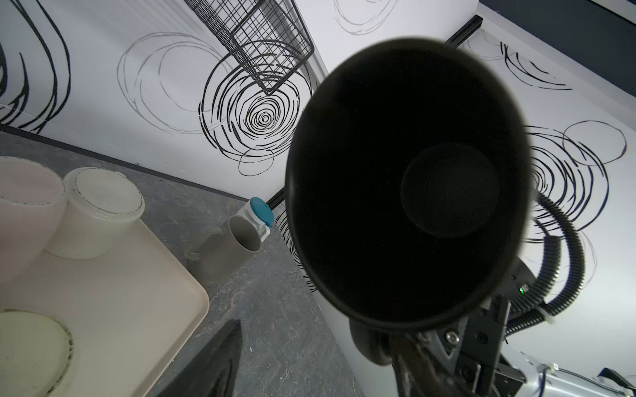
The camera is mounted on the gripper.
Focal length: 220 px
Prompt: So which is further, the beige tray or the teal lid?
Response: the teal lid

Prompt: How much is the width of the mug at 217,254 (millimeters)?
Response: roughly 75 millimeters

